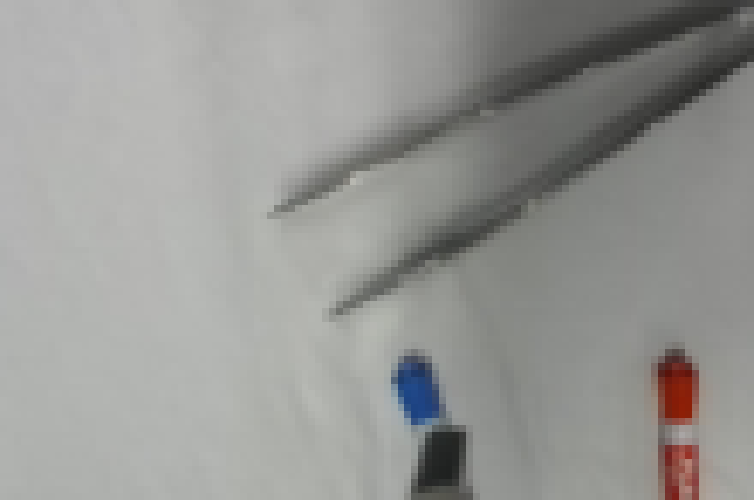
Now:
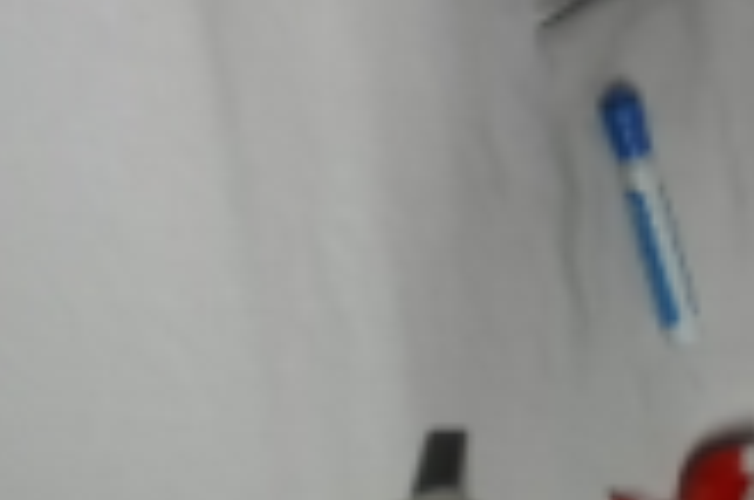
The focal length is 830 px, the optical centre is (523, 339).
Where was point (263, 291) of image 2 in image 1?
out of view
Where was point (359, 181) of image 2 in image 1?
[174, 431]
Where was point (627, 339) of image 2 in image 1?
out of view
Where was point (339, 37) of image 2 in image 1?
[154, 309]
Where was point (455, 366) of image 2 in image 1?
out of view
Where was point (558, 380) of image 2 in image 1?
out of view
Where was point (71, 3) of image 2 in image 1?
out of view
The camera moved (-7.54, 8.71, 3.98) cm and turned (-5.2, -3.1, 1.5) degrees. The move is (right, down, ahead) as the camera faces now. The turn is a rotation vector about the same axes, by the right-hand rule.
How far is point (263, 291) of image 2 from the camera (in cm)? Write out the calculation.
Match in image 1: out of view, so can't triangulate
Depth ≈ 41.5 cm
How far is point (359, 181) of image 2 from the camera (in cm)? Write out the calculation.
Match in image 1: (174, 431)
Lens distortion: small
Without the rotation = (174, 431) rotated by (5.2, 3.1, -1.5) degrees = (229, 362)
Disparity in y = 362 − 181 = 181 px
Pixels from centre = 362 − 339 = 23 px
Depth = (focal length × move down − pixels from centre × move ahead) / disparity = (830 × 8.71 − 23 × 3.98) / 181 = (7229.3 − 91.54) / 181 = 7137.76 / 181 = 39.4 cm
